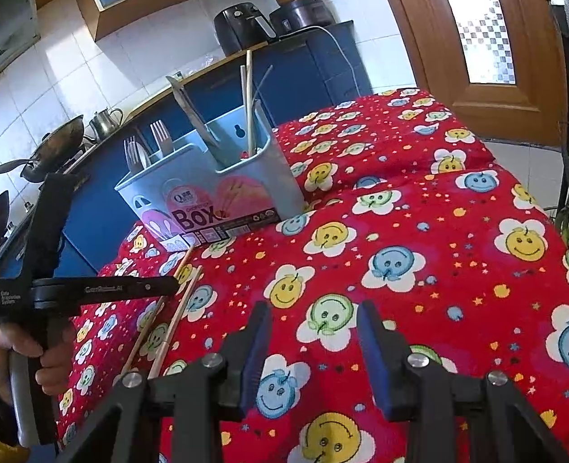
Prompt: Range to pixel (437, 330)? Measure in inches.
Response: 4.6 in

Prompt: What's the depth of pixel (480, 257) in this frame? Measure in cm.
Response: 13.2 cm

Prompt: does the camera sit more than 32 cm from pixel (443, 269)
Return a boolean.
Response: False

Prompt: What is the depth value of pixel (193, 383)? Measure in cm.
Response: 6.5 cm

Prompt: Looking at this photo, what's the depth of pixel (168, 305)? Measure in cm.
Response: 24.6 cm

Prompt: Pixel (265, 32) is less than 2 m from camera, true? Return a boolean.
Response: True

